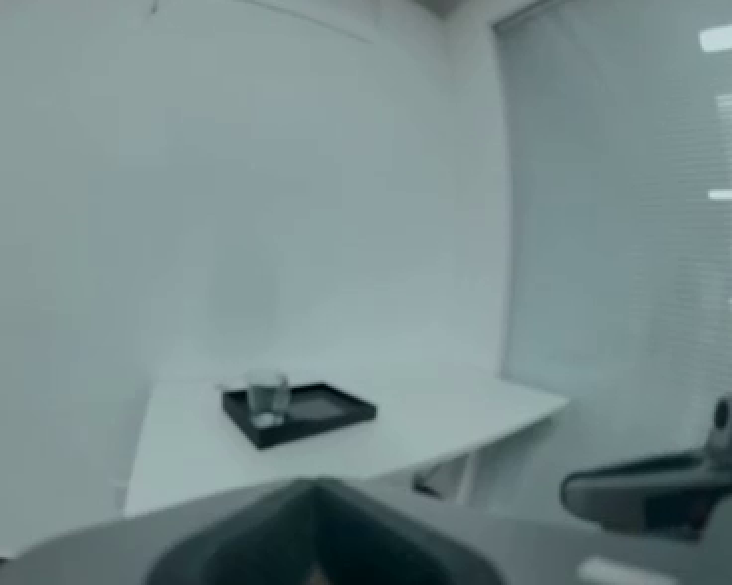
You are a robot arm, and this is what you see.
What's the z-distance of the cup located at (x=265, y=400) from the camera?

Around 50.3cm.

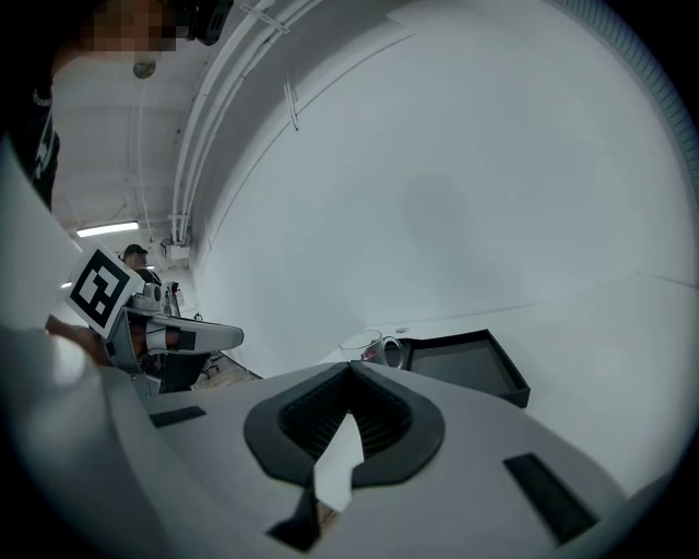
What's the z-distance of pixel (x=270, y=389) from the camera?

Around 6.2cm.

